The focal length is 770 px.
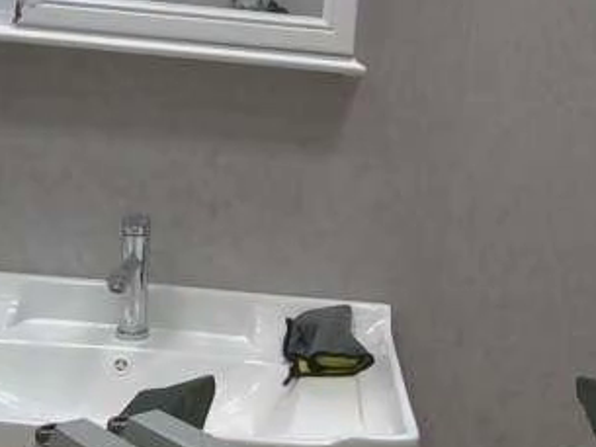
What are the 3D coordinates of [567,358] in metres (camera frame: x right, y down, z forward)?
(0.447, 0.224, 1.228)

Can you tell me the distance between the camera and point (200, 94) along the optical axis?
1182 mm

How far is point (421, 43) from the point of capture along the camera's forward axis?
45.39 inches

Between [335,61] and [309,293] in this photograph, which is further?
[309,293]

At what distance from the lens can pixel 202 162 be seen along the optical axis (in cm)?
120.1

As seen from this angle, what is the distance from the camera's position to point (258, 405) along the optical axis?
1.018 m

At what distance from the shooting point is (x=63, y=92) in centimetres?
119.0

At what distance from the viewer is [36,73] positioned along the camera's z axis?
118.7 cm

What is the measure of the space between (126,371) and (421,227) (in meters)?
0.498

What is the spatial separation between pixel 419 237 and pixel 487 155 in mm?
169

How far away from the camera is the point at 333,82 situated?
1.170 m

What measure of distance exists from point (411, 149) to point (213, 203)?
321 mm

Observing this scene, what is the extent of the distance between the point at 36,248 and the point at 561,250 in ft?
2.749

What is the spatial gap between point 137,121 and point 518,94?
591 mm

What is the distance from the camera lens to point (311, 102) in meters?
1.177

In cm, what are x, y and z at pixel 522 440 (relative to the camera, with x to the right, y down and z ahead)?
(37.9, 36.6, 125.5)

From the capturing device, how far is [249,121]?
3.892 feet

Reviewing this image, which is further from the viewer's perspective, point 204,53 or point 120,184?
point 120,184

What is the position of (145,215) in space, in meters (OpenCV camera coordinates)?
(-0.223, -0.012, 1.151)

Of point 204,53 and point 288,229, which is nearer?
point 204,53

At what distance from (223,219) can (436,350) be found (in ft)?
1.331
